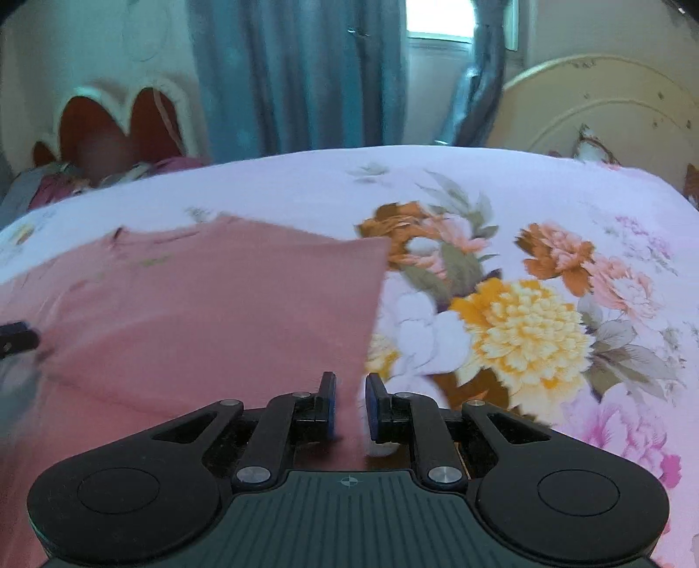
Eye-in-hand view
Input: Can you tell how far pixel (336, 103) is from the camera?
a) 65.2 cm b) 110.8 cm c) 188.3 cm
Output: b
Input: Can you tell how far pixel (237, 112) is from the camera?
a) 112.4 cm b) 62.8 cm
Output: a
Input: Can you tell how far pixel (513, 327) is from the camera?
a) 14.2 cm b) 22.2 cm c) 34.5 cm d) 9.1 cm
Output: b
Input: Can you tell how far pixel (196, 361) is from the camera?
a) 44.3 cm b) 93.9 cm c) 20.9 cm
Output: c
